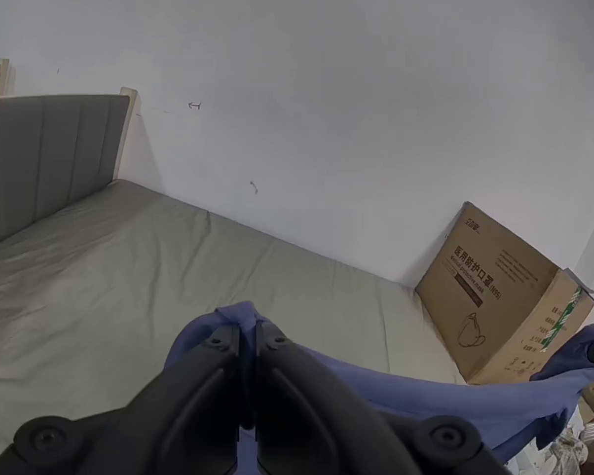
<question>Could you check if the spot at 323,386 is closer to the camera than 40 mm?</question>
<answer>Nope.</answer>
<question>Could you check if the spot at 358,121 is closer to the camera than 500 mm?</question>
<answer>Nope.</answer>
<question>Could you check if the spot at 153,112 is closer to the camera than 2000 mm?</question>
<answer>Yep.</answer>
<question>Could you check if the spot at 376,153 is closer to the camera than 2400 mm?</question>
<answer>Yep.</answer>
